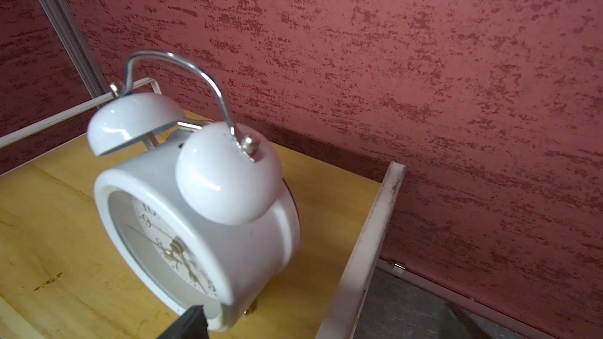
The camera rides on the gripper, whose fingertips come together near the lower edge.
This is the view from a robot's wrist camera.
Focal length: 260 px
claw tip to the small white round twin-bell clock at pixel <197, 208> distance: 6 cm
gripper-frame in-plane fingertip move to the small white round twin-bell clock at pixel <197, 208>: left: 4 cm, up: 4 cm
